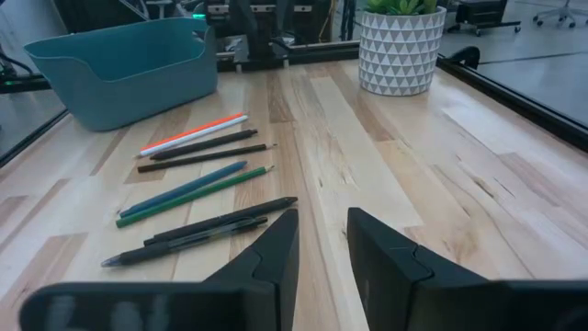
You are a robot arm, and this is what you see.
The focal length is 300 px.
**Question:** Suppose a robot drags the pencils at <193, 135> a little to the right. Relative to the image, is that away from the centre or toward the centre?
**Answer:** toward the centre

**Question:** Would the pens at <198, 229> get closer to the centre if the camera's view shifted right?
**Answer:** no

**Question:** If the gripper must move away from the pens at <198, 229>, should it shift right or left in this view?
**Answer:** right

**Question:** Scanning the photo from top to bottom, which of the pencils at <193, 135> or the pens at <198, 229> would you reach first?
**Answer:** the pencils

